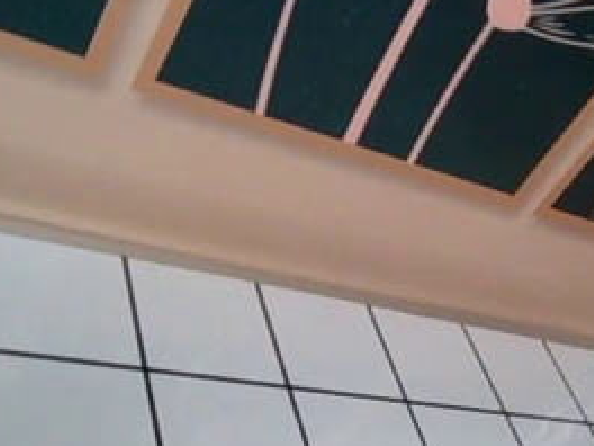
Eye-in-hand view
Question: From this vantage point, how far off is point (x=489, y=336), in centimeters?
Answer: 75.6 cm

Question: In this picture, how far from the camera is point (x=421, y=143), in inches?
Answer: 25.9 in

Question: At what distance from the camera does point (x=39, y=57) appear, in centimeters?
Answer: 54.3 cm

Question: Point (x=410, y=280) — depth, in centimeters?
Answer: 75.0 cm

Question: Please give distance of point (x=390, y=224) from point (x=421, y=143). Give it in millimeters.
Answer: 77 mm

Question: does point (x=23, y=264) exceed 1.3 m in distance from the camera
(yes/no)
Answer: No

